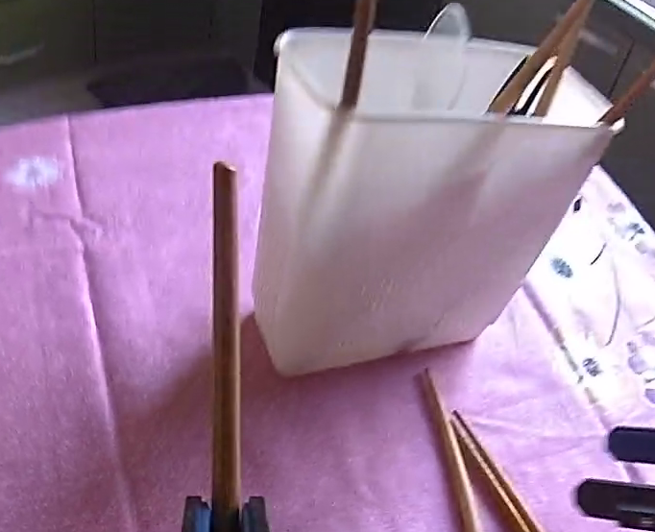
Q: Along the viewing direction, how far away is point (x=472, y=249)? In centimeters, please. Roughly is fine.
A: 26 centimeters
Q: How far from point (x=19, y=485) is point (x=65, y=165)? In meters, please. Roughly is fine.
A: 0.24 meters
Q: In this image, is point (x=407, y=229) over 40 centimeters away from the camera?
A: no
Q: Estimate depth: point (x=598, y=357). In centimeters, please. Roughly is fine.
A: 36 centimeters
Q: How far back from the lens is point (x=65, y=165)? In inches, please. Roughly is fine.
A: 15 inches
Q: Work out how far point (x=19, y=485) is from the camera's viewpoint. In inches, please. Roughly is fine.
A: 9 inches
